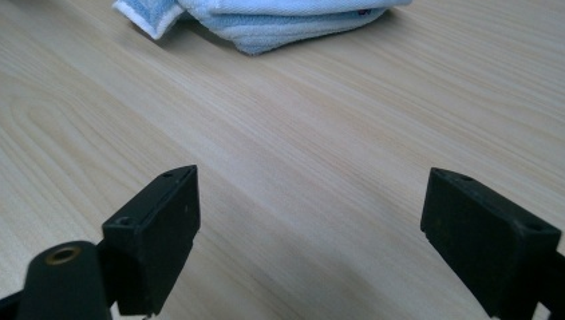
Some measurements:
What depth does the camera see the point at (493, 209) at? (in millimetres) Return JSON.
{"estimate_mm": 70}
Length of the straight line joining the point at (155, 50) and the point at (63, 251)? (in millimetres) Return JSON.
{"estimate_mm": 168}
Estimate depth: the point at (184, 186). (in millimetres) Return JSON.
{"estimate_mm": 84}
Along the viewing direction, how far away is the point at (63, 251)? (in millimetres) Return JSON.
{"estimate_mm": 63}
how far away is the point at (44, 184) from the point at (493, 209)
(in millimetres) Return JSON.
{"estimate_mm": 183}
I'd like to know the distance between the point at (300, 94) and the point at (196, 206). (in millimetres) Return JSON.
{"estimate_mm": 111}
